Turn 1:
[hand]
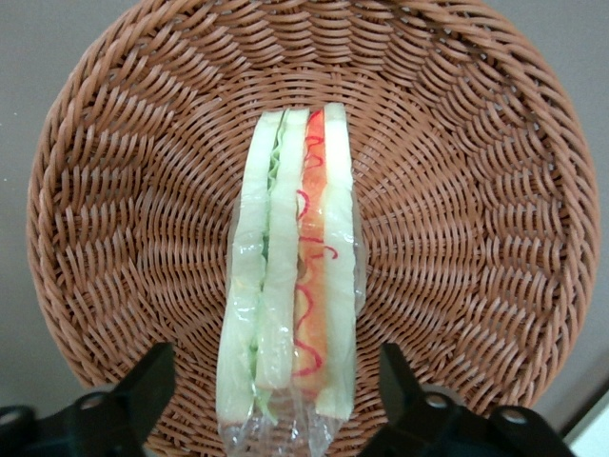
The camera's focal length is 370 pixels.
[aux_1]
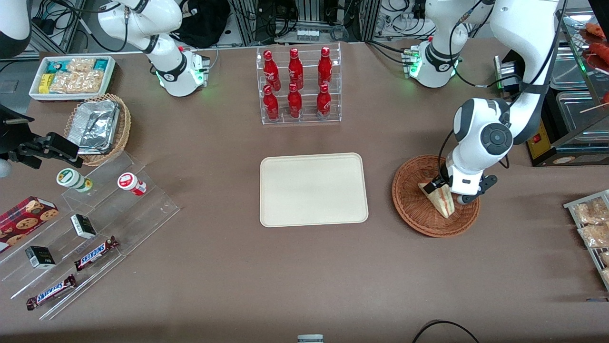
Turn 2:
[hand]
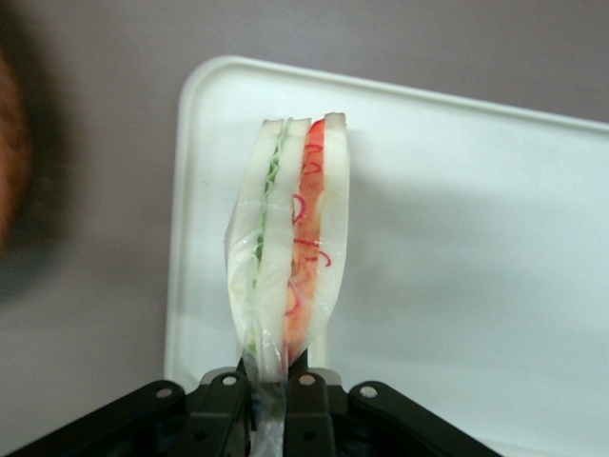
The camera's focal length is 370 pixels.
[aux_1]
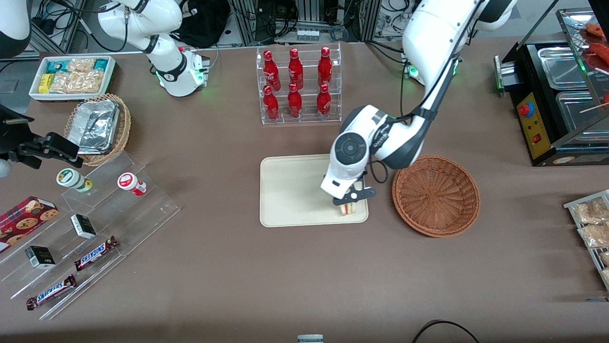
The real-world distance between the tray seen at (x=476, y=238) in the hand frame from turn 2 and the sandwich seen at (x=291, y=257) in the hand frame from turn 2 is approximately 15.4 centimetres.
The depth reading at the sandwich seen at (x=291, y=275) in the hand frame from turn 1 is 14.2 centimetres.
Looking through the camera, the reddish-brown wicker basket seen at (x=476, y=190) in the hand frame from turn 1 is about 22.1 centimetres away.
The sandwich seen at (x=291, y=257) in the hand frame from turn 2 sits 15.2 centimetres from the camera.
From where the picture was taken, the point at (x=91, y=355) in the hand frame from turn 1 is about 21.5 centimetres away.
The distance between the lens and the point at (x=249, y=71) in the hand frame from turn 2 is 22.7 centimetres.
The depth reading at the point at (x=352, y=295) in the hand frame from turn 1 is 14.2 centimetres.
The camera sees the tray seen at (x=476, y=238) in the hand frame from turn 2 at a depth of 24.8 centimetres.
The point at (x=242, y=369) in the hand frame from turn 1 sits 12.5 centimetres from the camera.
